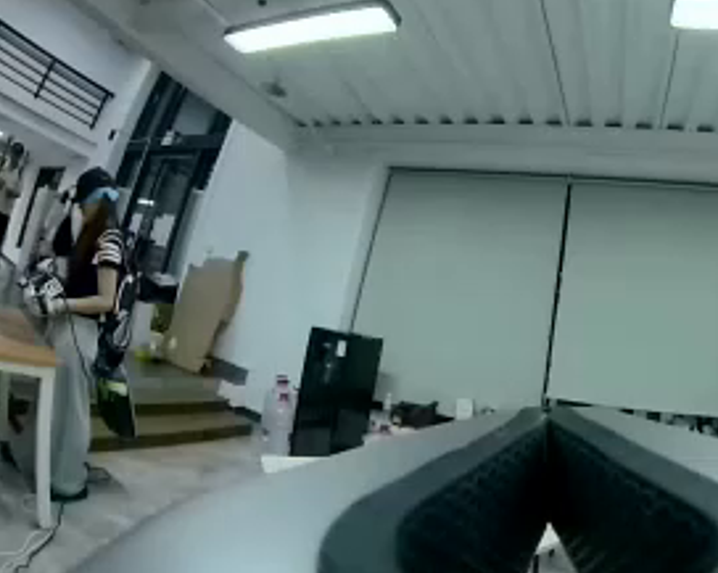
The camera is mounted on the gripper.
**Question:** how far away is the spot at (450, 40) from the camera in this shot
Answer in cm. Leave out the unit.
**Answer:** 222.3

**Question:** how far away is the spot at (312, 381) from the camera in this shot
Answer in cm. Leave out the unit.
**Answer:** 314.3

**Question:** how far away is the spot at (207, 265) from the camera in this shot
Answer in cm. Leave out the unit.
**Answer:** 488.9

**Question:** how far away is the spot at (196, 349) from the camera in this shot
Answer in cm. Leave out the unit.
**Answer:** 445.1

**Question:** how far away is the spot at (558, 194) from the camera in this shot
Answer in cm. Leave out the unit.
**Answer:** 301.4

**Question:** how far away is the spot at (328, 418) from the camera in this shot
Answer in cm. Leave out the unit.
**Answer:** 302.9

